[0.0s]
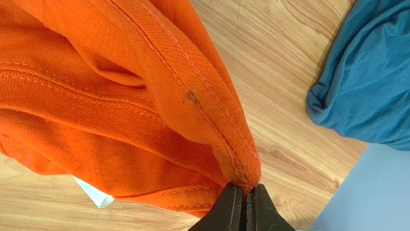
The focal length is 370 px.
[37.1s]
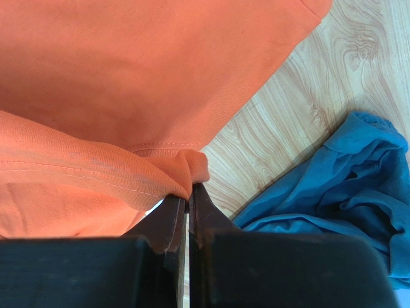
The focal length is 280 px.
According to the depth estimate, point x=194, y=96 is 19.6 centimetres from the camera.
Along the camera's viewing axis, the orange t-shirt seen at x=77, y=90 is 17.2 centimetres out.
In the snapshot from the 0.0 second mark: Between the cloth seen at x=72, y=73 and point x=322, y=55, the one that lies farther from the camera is point x=322, y=55.
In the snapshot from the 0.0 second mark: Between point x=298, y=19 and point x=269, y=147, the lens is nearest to point x=298, y=19.
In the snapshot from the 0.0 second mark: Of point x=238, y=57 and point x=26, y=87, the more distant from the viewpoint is point x=238, y=57.
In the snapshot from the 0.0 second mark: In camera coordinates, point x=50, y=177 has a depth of 27.1 centimetres.
